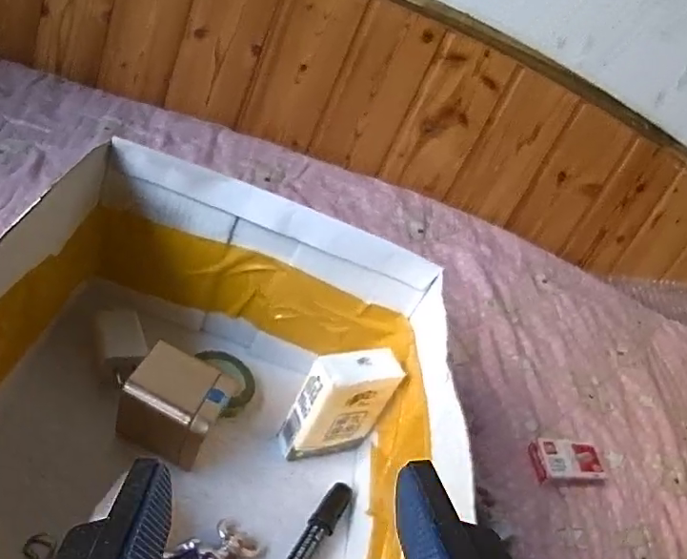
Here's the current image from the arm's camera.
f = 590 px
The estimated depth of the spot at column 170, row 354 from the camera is 315 millimetres.
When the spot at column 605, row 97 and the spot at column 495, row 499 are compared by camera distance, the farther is the spot at column 605, row 97.
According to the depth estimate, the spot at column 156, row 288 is 383 millimetres from the camera.
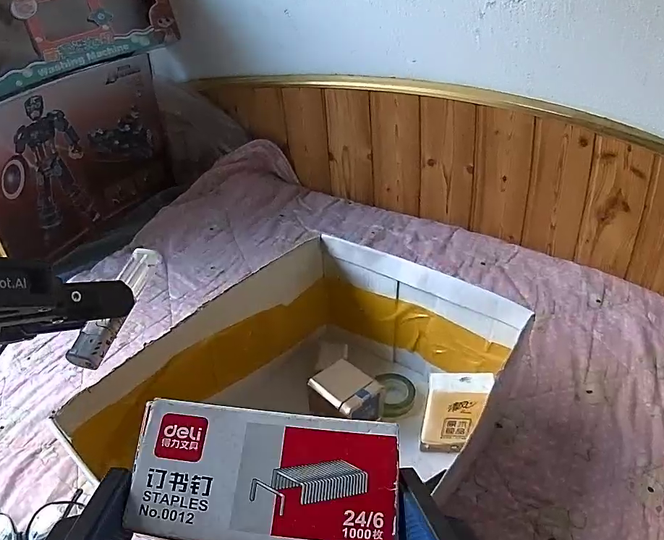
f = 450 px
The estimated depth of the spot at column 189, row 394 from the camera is 354 millimetres.
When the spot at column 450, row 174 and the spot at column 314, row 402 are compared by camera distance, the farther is the spot at column 450, row 174.
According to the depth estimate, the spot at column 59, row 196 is 704 millimetres from the camera.
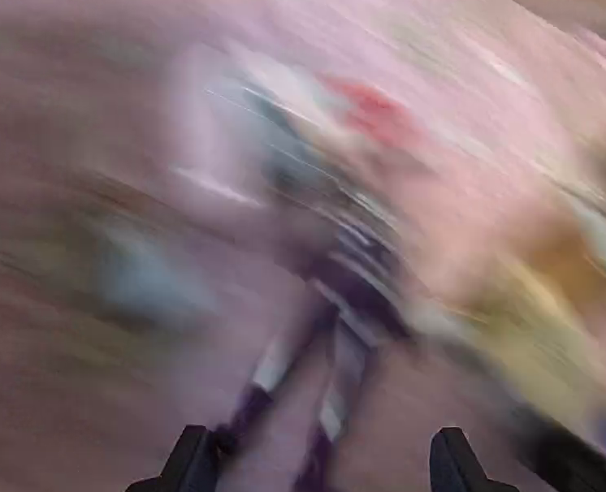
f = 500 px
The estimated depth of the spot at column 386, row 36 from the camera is 287 millimetres.
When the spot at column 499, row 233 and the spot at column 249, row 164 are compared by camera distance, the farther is the spot at column 499, row 233.
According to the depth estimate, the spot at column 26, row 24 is 166 millimetres from the camera.
